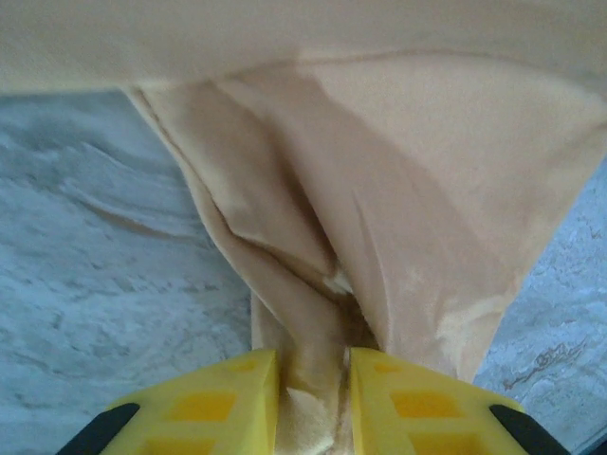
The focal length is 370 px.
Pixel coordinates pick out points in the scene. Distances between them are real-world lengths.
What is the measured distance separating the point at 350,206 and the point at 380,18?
5.0 cm

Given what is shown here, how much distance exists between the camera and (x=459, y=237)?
12.9 cm

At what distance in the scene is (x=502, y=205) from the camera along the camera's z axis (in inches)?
5.41

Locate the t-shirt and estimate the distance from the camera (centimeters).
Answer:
(427,190), 12.0 centimeters

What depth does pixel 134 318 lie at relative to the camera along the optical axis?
3.29 inches

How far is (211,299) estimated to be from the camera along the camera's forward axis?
0.092 m

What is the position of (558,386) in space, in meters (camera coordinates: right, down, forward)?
(0.139, 0.088, 0.204)

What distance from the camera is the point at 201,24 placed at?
0.077m

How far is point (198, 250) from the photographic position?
87mm

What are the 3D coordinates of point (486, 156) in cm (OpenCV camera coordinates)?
(6.2, -2.5, 12.8)

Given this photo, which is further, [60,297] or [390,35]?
[390,35]

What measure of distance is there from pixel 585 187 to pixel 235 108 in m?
0.170

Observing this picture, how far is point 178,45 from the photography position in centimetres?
7.6

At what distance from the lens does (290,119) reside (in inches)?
3.59

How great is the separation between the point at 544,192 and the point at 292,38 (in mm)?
119

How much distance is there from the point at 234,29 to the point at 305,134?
1.11 inches

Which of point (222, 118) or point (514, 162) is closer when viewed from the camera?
point (222, 118)

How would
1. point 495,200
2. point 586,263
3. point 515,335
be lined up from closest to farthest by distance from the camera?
point 495,200, point 515,335, point 586,263
